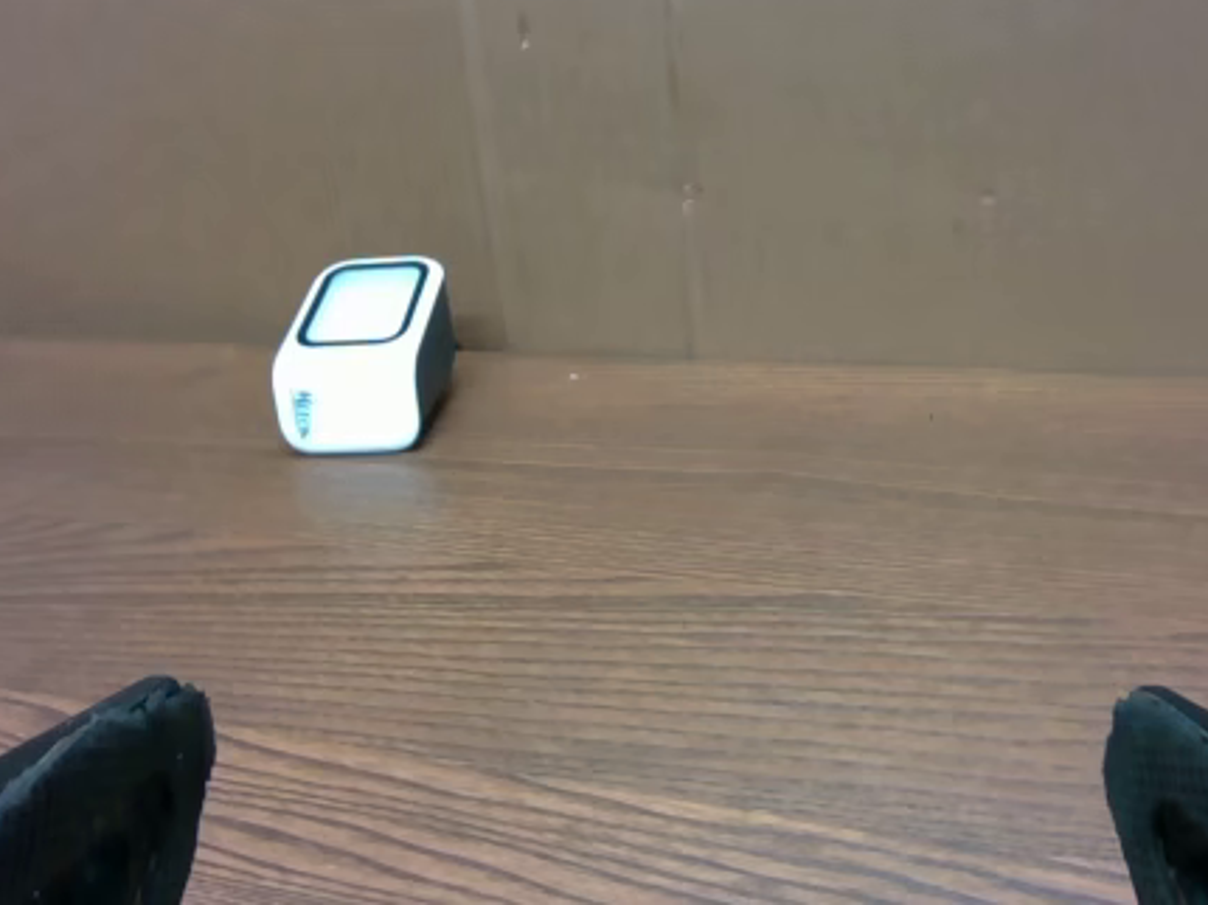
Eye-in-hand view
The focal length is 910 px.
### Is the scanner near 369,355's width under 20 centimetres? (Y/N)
Y

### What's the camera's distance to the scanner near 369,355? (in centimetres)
Maybe 54.1 centimetres.

